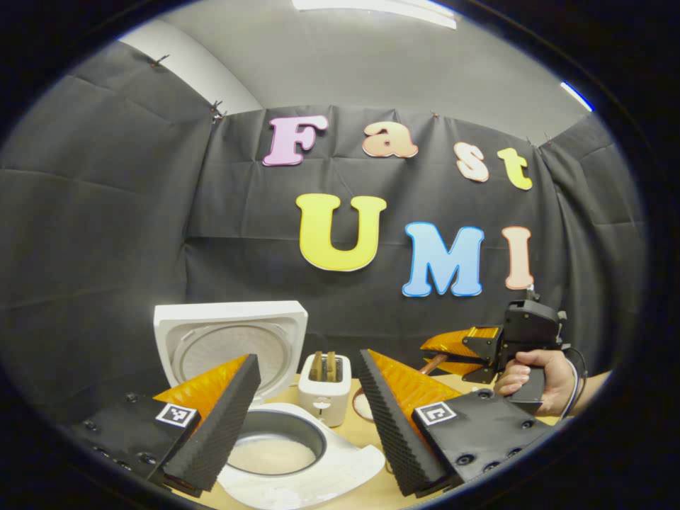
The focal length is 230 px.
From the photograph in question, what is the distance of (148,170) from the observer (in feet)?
1.863

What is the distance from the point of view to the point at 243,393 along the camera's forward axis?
0.319ft

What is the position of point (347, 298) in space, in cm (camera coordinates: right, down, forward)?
(3.1, 18.8, 84.8)

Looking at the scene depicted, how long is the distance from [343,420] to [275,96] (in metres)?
3.308

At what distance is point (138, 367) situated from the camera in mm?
470

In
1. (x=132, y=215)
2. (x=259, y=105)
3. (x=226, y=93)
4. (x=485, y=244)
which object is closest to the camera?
(x=132, y=215)

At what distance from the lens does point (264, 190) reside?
89.1cm

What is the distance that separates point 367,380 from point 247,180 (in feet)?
3.270

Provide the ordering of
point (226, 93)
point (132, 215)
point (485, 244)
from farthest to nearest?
point (226, 93) → point (485, 244) → point (132, 215)

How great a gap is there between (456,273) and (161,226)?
120.3 cm

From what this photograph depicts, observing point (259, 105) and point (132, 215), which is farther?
point (259, 105)

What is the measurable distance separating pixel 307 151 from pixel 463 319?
1070mm

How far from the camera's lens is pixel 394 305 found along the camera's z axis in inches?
33.15

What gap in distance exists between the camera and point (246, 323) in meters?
0.305

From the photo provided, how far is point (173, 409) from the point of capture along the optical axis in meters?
0.053

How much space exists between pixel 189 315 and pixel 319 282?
62.5 cm

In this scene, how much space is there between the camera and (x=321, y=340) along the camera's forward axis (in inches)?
32.63

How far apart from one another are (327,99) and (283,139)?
6.429 feet

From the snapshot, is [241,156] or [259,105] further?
[259,105]

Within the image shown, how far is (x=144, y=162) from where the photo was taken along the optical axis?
0.536 m

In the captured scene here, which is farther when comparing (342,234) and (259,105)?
(259,105)

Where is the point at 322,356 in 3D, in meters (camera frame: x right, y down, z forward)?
(-0.042, 0.341, 0.605)

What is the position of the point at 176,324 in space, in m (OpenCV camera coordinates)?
(-0.202, 0.101, 0.217)
